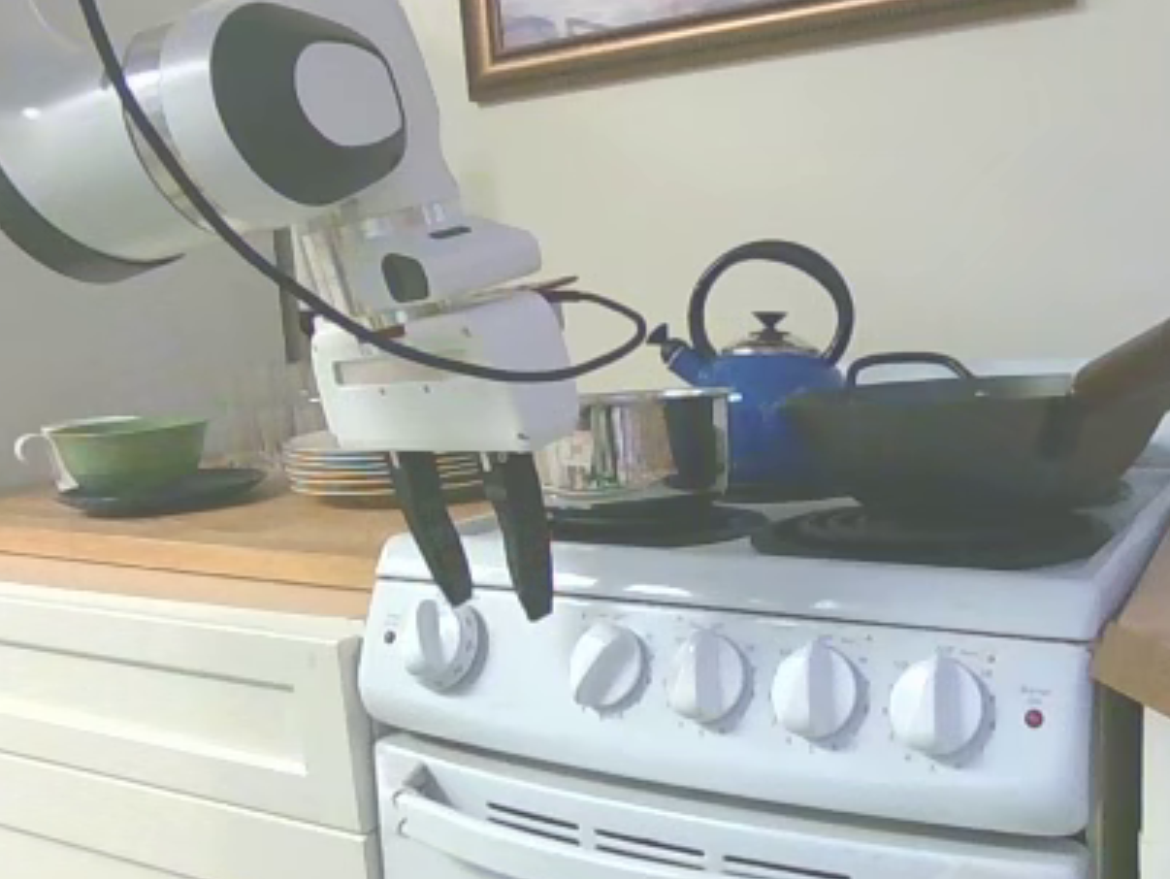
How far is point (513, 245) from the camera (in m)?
0.562
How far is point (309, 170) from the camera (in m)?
0.481
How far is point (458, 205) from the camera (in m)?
0.593
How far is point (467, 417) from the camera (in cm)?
58.1
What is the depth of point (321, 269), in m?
0.575
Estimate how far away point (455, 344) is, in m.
0.572
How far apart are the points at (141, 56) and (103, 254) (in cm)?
9.4
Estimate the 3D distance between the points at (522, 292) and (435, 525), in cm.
16.9
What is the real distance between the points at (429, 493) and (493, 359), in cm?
14.8
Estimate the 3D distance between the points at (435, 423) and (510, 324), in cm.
8.7
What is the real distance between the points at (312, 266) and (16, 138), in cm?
13.6
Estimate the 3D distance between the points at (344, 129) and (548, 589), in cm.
26.3
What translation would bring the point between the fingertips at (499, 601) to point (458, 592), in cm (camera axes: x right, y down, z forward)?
-2.7, -0.3, 1.7
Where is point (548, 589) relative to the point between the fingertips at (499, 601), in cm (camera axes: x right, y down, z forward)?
3.2, -0.9, -2.4
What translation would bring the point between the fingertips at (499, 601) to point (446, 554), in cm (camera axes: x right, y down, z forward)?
-3.3, -2.5, 1.1
